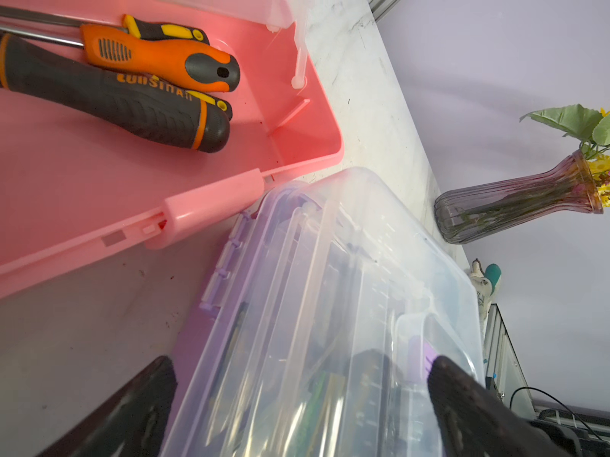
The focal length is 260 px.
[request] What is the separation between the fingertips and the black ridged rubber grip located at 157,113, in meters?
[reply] 0.153 meters
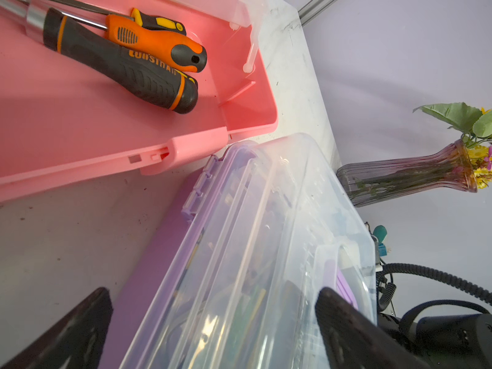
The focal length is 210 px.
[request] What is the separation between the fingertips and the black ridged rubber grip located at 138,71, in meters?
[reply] 0.163 meters
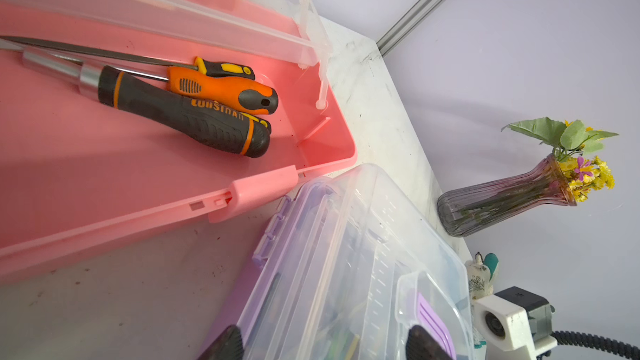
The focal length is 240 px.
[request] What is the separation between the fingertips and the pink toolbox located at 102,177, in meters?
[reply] 0.165 meters
